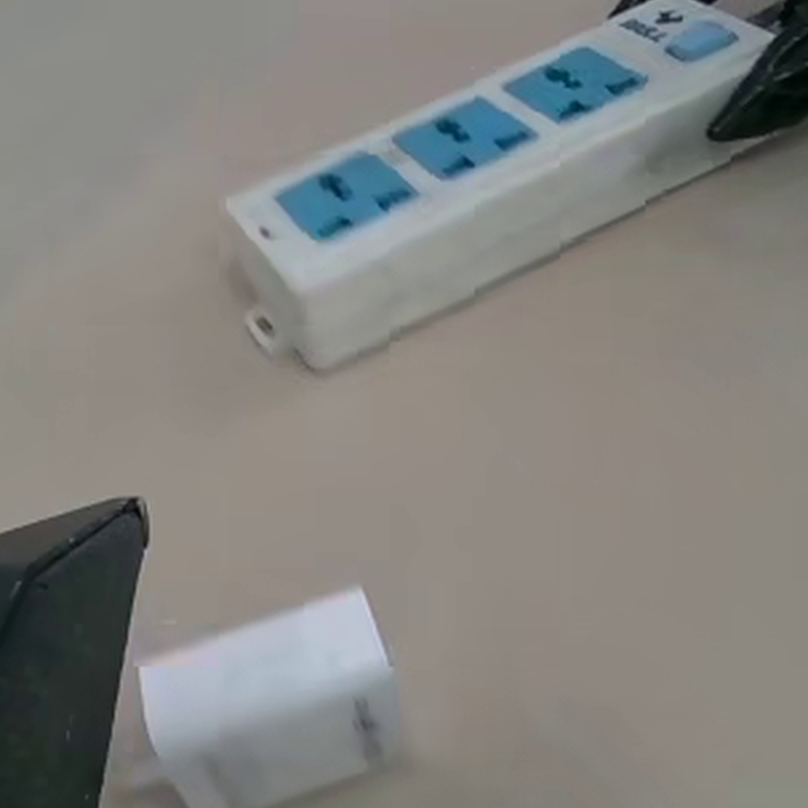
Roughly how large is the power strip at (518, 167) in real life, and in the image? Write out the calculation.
True span ~ 16.4 cm
Endpoints: (256, 295), (760, 51)
Span in the image = sqrt((760 - 256)**2 + (295 - 51)**2) = 560 px
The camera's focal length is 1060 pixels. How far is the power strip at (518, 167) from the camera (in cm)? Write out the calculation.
Depth = focal length * true span / span in the image = 1060 * 16.4 / 560 = 31.0 cm
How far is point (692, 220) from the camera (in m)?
0.310
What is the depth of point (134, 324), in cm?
32.8
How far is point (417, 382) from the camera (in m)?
0.286
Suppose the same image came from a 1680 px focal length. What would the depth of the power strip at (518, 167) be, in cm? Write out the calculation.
Depth = focal length * true span / span in the image = 1680 * 16.4 / 560 = 49.2 cm
